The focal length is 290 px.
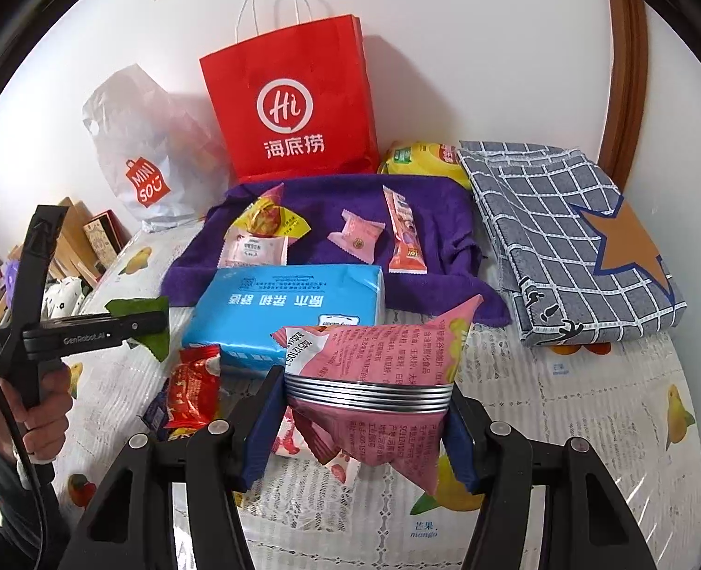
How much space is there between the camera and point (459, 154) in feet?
1.13

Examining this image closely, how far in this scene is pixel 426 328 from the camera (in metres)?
0.10

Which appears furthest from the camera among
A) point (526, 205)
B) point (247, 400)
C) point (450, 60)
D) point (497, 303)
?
point (450, 60)

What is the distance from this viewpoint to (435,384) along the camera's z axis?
0.276ft

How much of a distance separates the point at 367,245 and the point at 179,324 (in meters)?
0.23

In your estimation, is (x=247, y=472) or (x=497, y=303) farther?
(x=497, y=303)

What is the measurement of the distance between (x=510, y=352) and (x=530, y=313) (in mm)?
39

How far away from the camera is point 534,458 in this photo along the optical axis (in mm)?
57

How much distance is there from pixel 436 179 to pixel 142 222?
546 mm

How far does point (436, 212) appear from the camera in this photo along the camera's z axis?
13.41 inches

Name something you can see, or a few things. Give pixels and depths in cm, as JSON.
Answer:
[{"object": "red packet", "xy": [194, 387], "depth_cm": 17.1}, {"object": "checked cloth", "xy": [563, 233], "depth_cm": 27.0}, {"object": "pink snack bag", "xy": [377, 396], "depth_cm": 8.6}]

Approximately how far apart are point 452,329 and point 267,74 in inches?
15.33

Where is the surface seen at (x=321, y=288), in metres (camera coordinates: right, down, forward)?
(-0.021, 0.003, 0.207)

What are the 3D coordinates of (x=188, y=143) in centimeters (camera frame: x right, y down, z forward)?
(-26.4, -23.2, 37.0)

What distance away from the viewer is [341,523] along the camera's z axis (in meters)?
0.14

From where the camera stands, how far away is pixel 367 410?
0.09 metres

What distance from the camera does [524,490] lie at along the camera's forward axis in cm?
4.3

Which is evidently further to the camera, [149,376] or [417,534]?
[149,376]
